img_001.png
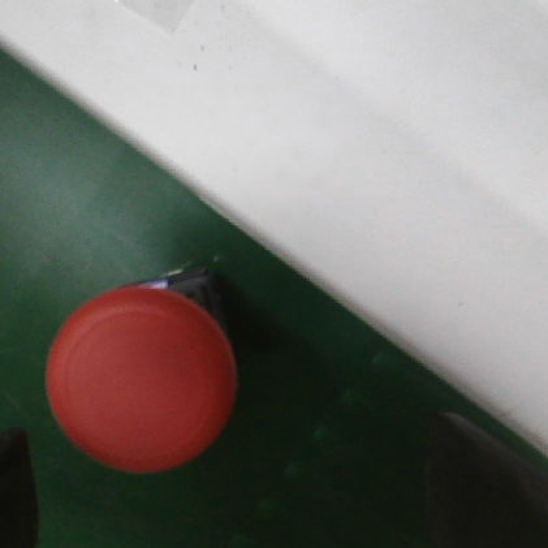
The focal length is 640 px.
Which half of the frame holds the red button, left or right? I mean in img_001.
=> left
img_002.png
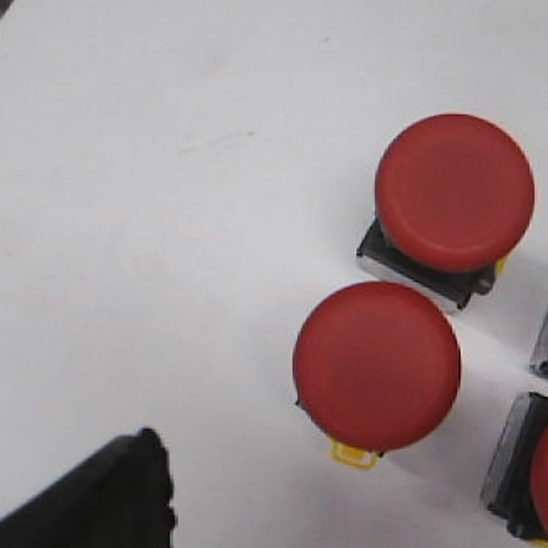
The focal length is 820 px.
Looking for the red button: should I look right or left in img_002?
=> right
